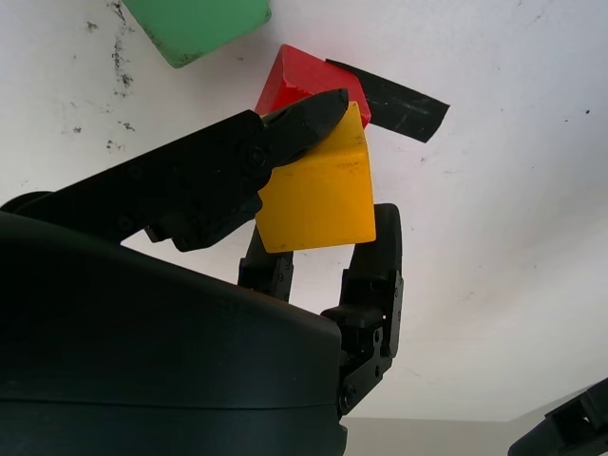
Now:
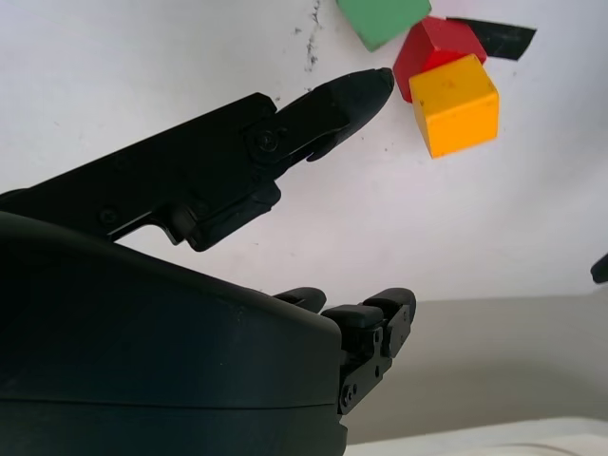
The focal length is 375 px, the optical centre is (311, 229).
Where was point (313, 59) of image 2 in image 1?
[127, 79]
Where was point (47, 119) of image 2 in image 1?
out of view
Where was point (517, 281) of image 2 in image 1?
[429, 403]
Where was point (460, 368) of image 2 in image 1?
out of view
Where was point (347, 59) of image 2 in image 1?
[181, 90]
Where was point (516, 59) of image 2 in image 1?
[424, 141]
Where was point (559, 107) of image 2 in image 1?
[476, 213]
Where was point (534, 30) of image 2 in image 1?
[447, 106]
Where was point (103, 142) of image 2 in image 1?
out of view
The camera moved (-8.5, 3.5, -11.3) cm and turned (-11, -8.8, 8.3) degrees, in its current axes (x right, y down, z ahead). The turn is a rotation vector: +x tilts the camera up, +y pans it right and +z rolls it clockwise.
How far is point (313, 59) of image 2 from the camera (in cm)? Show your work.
In image 1: (127, 79)
Lens distortion: small
With the camera's turn undone = (127, 79) rotated by (11, 8.8, -8.3) degrees = (156, 28)
Shift in x = 156 - 313 = -157 px
Pixels from centre = 156 - 311 = -155 px
Depth = (focal length × move right - pixels from centre × move ahead) / shift = (375 × (-8.5) - (-155) × (-11.3)) / (-157) = (-3187.5 - 1751.5) / (-157) = -4939 / (-157) = 31.5 cm
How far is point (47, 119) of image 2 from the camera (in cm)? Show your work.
In image 1: out of view, so can't triangulate
Estimated depth ≈ 32.9 cm
